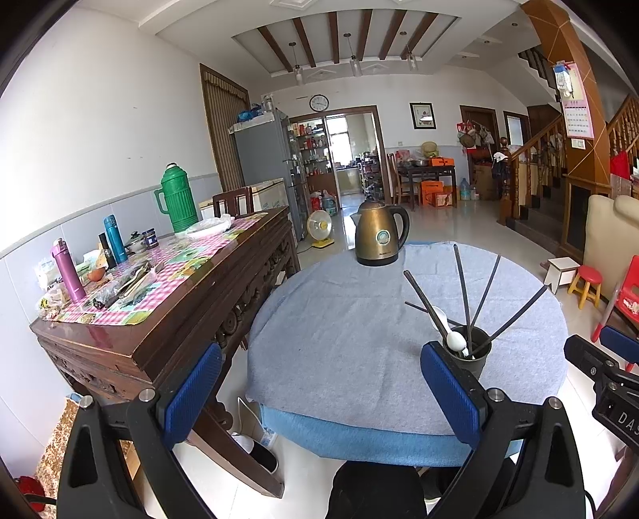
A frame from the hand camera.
the dark wooden sideboard located at 167,303 camera distance - 1.2 feet.
the cup located at 469,355 depth (from camera) - 1.0 feet.
further back: the spot at 266,168 or the spot at 154,213 - The spot at 266,168.
Euclidean the cup located at 469,355–the dark wooden sideboard located at 167,303 - 1.6 feet.
